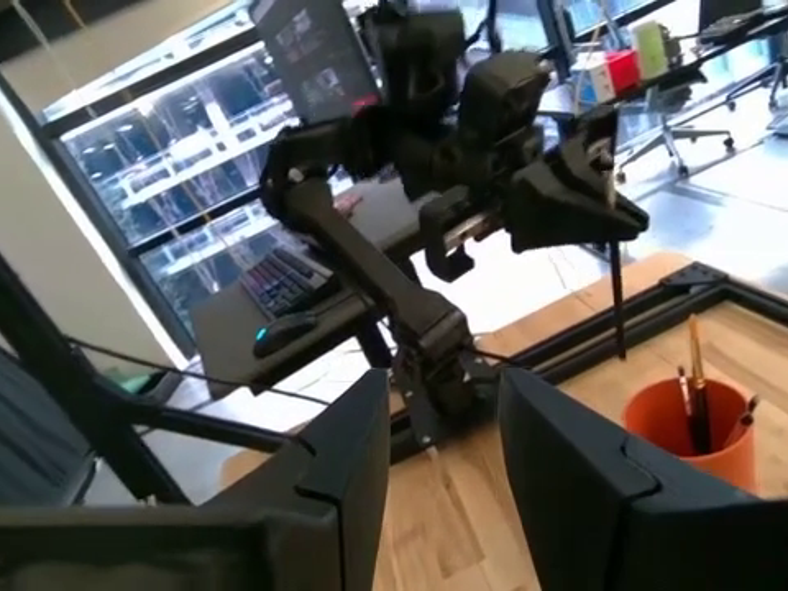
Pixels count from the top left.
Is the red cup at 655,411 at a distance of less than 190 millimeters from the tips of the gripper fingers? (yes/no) No
